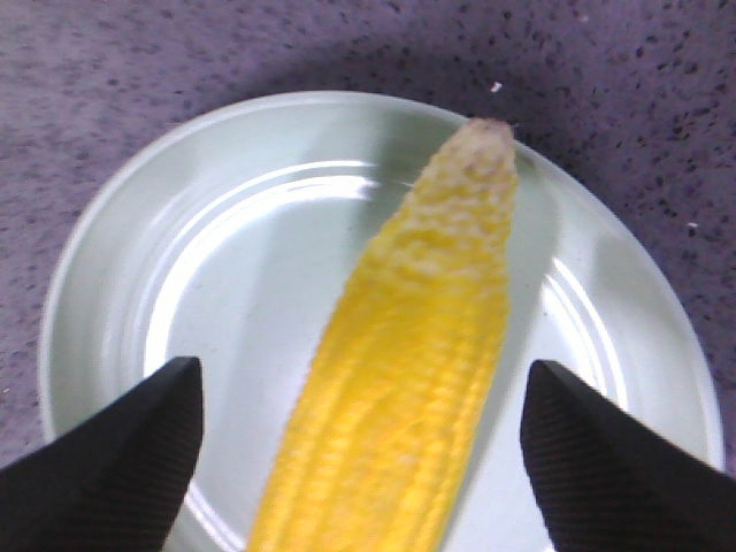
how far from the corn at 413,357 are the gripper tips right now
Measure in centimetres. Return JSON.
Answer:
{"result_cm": 1.3}
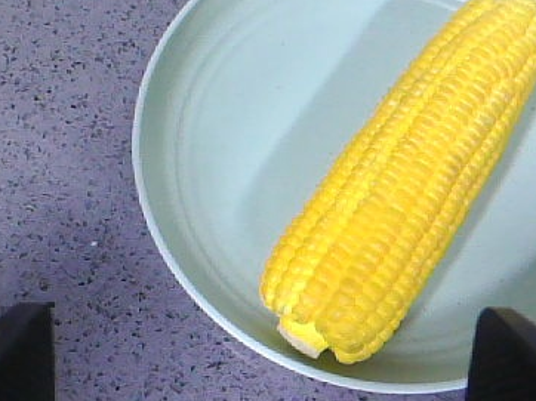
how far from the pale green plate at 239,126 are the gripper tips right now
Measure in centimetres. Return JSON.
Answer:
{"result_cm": 19.1}
